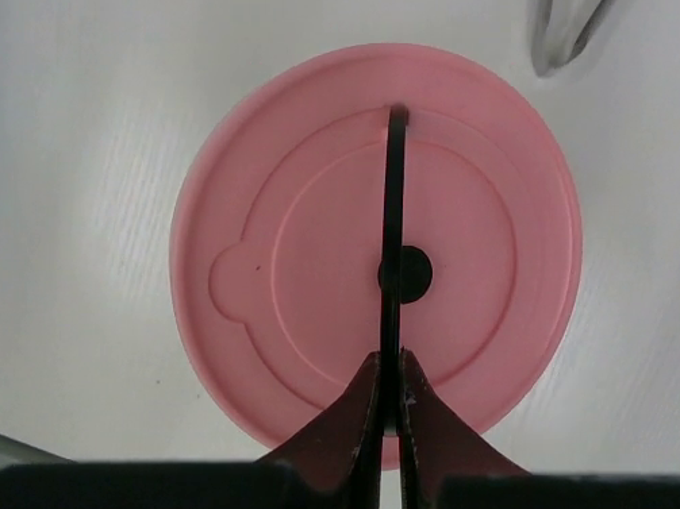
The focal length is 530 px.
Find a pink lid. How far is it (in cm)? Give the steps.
Pixel: (277, 226)
Opposite edges: (172, 256), (579, 227)
Size in the image = sqrt((579 - 172)^2 + (256 - 227)^2) = 408 px
Real size ≈ 12.3 cm
Depth = focal length * real size / size in the image = 530 * 12.3 / 408 = 16.0 cm
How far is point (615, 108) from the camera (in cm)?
28.4
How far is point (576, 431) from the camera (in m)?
0.313
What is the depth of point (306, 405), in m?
0.168
